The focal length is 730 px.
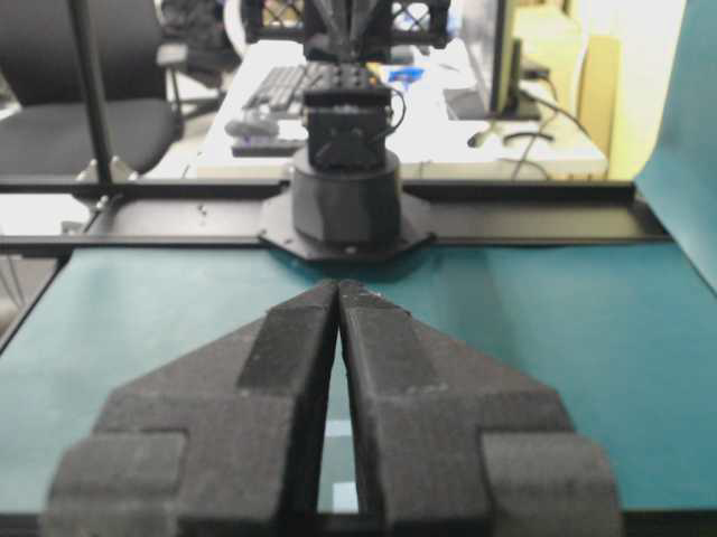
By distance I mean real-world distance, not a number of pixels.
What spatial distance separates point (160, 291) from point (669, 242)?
1.726 ft

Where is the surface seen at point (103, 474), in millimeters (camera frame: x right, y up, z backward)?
(-28, -22, -80)

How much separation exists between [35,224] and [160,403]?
32.46 inches

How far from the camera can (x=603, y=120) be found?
5.260ft

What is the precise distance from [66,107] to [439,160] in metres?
1.516

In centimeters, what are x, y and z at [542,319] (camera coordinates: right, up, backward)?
(16.7, -3.6, -64.3)

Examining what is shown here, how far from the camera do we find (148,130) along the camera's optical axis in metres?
1.987

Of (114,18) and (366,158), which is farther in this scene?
(114,18)

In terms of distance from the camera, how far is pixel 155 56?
2.157 metres

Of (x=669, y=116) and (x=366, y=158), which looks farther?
(x=669, y=116)

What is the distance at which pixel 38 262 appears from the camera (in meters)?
0.770

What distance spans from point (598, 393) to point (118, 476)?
1.725 feet

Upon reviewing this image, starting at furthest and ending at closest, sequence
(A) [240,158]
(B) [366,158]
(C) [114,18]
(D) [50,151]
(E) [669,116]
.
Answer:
(C) [114,18]
(D) [50,151]
(A) [240,158]
(E) [669,116]
(B) [366,158]

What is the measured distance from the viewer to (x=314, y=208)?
697mm

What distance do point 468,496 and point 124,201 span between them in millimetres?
843

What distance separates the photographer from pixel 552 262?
0.733 m

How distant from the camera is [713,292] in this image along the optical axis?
2.235ft

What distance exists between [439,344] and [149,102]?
7.358ft

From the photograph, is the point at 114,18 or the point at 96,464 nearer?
the point at 96,464

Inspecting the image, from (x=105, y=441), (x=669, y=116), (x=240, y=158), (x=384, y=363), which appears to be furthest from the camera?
(x=240, y=158)

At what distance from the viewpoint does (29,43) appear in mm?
2040

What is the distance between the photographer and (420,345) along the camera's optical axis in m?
0.111

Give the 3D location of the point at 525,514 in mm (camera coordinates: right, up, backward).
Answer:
(19, -26, -79)
